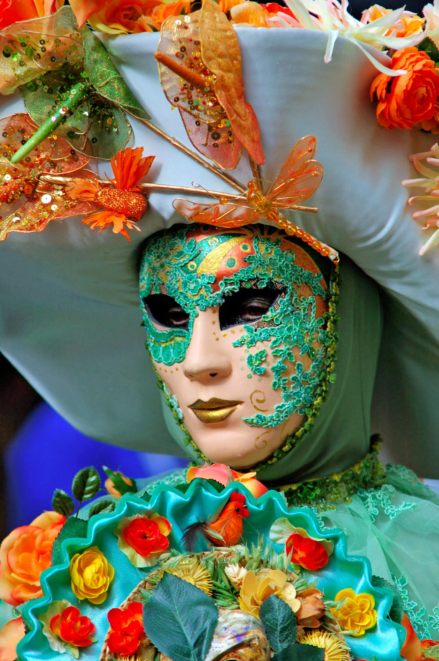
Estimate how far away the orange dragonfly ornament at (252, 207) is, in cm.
378.7
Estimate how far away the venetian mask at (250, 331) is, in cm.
382.2
